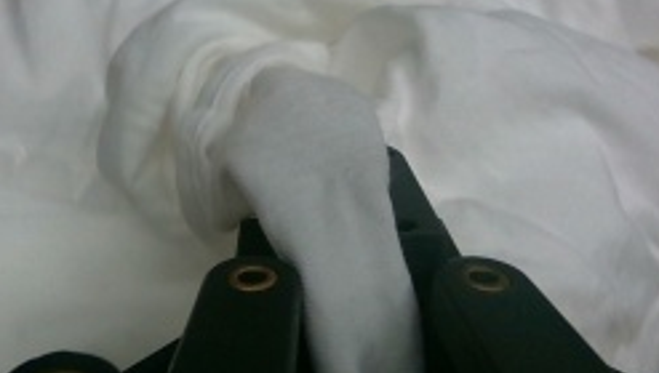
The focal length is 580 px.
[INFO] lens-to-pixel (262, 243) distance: 0.09 metres
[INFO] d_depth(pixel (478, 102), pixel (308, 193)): 0.07 metres
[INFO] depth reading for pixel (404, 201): 0.10 metres
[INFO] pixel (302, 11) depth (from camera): 0.19 metres
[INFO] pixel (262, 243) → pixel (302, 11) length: 0.11 metres
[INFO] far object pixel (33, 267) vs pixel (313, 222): Pixel (33, 267)
